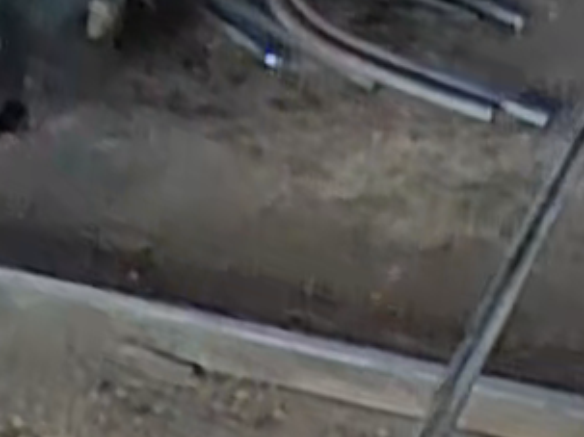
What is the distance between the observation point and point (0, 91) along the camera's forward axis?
1.057 m

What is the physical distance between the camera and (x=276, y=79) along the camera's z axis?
1106 millimetres

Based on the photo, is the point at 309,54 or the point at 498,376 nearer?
the point at 498,376

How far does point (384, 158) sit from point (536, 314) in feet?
0.737

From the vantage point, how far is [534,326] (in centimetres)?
83.0

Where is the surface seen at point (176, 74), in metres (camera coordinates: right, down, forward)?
(-0.084, -0.106, 1.130)

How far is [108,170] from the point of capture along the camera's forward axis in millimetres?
1062

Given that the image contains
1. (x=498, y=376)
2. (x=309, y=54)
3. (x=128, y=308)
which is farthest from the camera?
(x=309, y=54)

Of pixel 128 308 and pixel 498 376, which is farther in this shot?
pixel 128 308

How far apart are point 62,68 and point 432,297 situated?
34.1 cm

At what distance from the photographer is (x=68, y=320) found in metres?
0.904

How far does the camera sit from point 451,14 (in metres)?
1.161

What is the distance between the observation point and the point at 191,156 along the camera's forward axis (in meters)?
1.065

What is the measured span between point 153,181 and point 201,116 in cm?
7.6

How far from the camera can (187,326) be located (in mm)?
871

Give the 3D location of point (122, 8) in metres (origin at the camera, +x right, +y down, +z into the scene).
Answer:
(-0.123, -0.154, 1.131)

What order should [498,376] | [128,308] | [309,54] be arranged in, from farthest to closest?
[309,54], [128,308], [498,376]

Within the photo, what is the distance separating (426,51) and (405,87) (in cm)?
5.9

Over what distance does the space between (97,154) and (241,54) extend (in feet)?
0.458

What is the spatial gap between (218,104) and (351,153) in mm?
125

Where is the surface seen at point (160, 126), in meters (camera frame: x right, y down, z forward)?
(-0.091, -0.065, 1.087)

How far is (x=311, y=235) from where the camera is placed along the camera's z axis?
3.215ft
